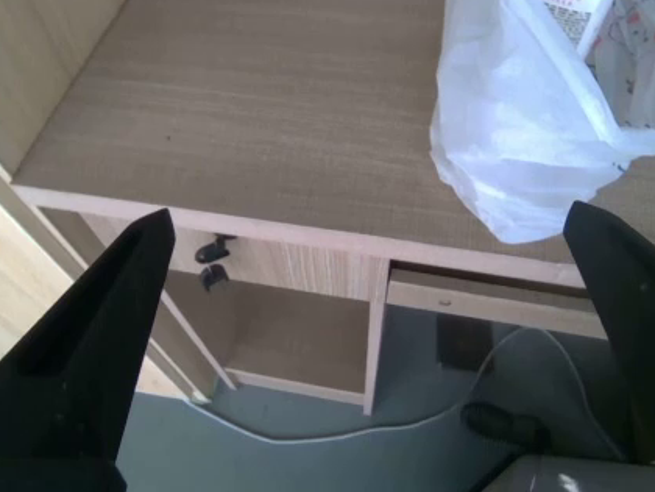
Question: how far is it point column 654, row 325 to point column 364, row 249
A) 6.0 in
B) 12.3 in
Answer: B

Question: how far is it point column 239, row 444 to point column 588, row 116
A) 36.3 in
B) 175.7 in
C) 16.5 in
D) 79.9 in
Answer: A

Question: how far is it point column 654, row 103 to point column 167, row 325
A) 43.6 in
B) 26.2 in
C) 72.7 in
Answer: B

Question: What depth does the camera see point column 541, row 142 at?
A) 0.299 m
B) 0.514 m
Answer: A

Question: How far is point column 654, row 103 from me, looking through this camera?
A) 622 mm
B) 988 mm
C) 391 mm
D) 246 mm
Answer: C

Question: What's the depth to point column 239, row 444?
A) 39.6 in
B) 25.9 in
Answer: A

